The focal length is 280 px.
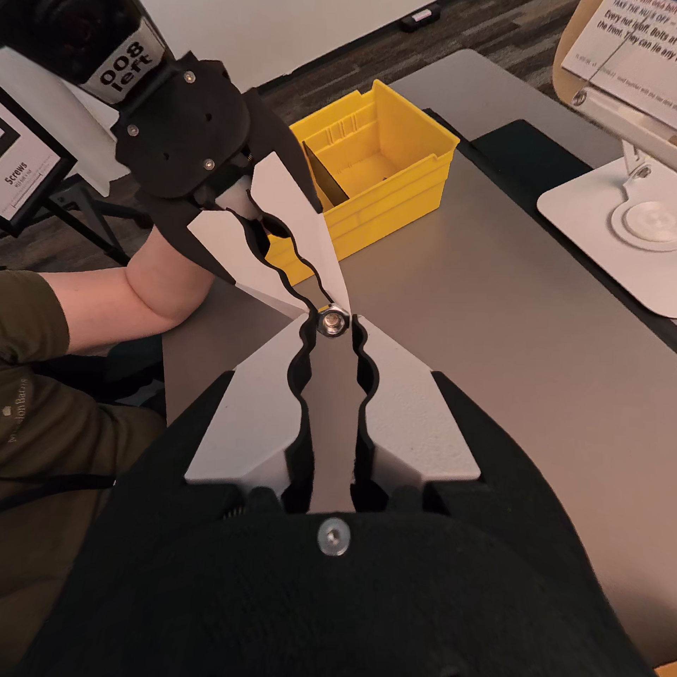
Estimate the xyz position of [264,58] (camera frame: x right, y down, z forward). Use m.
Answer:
(-0.556, -2.107, 2.136)

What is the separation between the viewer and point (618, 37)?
25.2 centimetres

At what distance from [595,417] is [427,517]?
338 mm

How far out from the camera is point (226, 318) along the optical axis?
0.443 meters

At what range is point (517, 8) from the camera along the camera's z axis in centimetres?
200.4

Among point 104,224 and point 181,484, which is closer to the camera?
point 181,484

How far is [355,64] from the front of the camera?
217.8cm

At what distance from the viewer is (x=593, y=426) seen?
282 mm

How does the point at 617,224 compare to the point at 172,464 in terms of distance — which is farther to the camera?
the point at 617,224

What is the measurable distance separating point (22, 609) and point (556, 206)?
740 mm

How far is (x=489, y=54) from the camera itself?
1842 millimetres

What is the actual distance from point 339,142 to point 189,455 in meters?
0.551

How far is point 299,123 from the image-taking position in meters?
0.440

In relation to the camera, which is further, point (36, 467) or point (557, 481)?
point (36, 467)

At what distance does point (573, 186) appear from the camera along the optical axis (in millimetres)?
398

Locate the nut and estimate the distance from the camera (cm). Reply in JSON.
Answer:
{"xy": [331, 323], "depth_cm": 14.8}

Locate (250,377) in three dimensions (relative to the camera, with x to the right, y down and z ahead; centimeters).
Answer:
(-2.8, 1.2, 9.0)

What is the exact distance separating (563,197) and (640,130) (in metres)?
0.162
